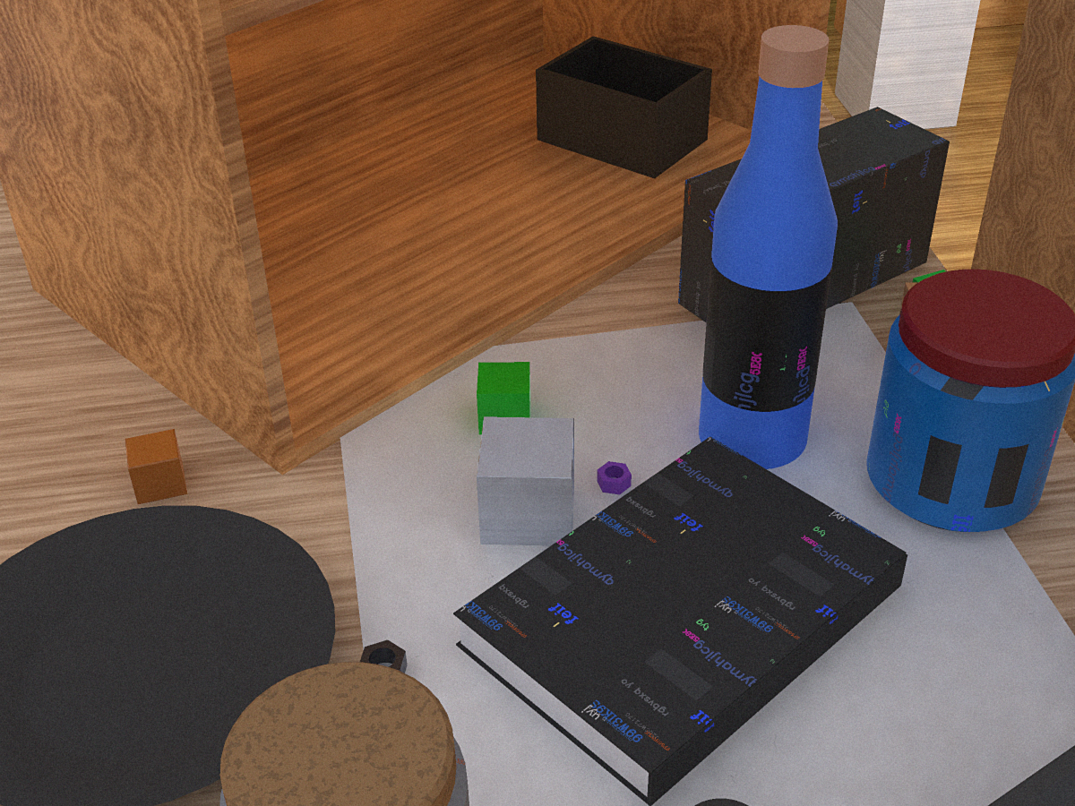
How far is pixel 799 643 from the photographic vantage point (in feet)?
1.95

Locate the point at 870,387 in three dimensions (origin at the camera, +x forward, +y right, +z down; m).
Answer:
(0.775, 0.193, -0.009)

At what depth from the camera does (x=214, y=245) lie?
65.6 centimetres

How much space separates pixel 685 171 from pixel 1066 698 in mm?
491

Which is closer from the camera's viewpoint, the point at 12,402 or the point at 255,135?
the point at 12,402

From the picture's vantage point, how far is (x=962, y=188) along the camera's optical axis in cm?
225.6

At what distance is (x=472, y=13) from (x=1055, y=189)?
56.4 cm

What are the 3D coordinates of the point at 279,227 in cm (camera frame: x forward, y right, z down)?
(91.1, -17.6, -12.0)

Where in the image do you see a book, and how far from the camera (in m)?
(678,613), 0.610 m

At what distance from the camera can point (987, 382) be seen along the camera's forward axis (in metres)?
0.62

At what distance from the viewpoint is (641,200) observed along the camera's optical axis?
3.056ft

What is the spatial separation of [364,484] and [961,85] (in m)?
1.96

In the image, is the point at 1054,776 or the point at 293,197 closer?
the point at 1054,776

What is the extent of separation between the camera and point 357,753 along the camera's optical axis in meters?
0.40

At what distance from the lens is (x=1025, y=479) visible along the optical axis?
65.5cm

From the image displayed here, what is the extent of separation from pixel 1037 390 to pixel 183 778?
16.47 inches

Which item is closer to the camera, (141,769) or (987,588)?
(141,769)

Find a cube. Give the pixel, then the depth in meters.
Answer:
(503, 390), 0.731 meters

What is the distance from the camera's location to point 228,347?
27.50 inches
